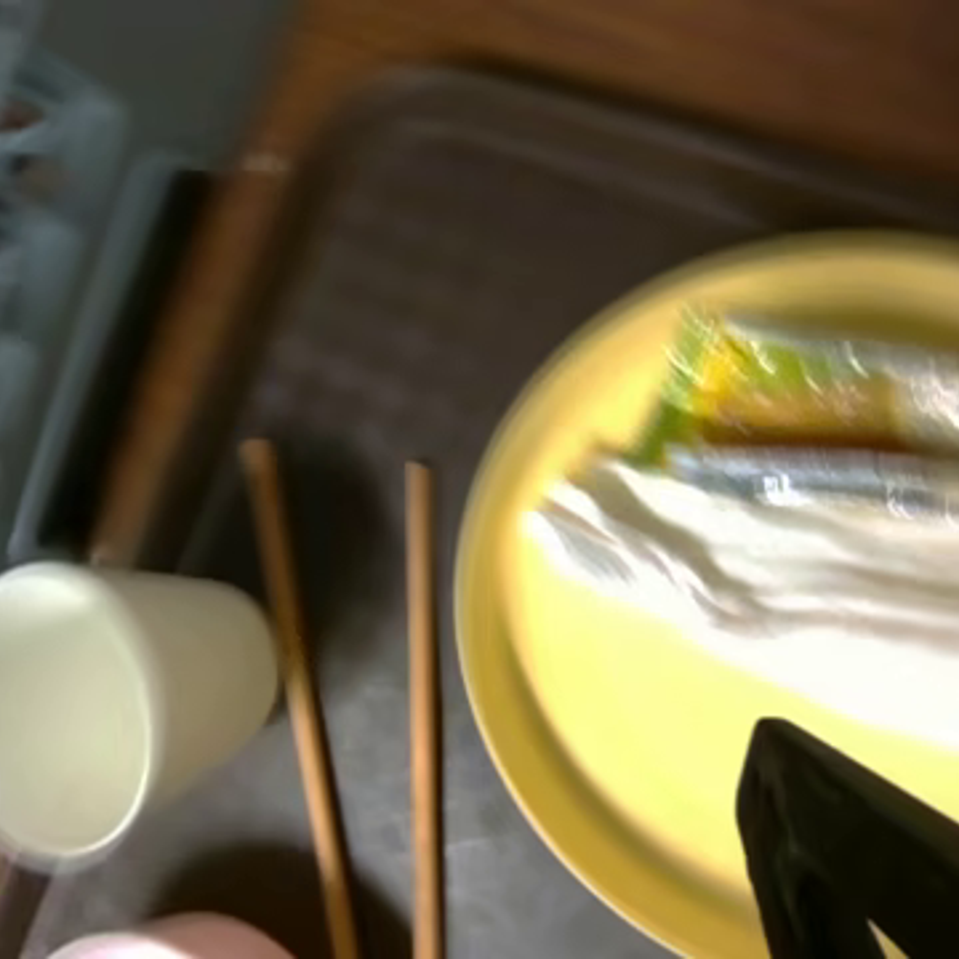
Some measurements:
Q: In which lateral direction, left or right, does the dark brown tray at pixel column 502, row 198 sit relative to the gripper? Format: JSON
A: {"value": "right"}
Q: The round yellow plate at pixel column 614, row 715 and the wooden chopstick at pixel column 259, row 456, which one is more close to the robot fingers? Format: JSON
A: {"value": "round yellow plate"}
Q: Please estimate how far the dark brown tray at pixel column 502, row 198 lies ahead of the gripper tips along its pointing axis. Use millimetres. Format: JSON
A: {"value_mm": 209}
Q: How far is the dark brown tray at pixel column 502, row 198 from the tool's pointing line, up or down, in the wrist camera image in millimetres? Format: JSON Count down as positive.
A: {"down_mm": -38}
